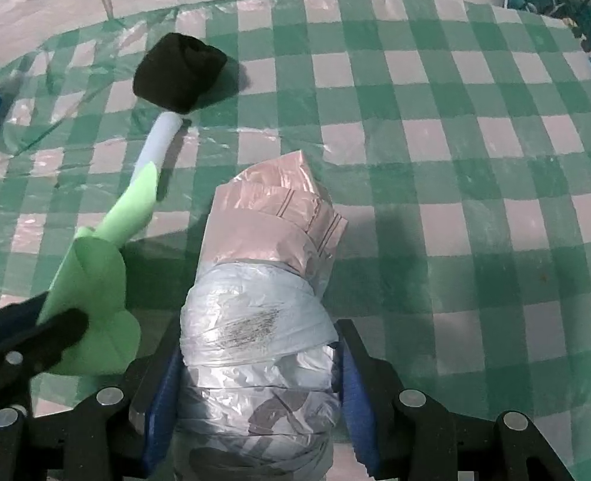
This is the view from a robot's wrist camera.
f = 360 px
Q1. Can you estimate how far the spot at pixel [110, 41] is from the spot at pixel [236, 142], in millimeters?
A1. 186 millimeters

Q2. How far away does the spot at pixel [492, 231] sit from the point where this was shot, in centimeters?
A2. 21 centimeters

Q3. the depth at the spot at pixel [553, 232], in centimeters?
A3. 20 centimeters

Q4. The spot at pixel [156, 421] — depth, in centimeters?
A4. 7 centimeters

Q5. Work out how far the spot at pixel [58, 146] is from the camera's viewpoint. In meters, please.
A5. 0.25 meters

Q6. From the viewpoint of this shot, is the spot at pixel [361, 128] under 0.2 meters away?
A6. no

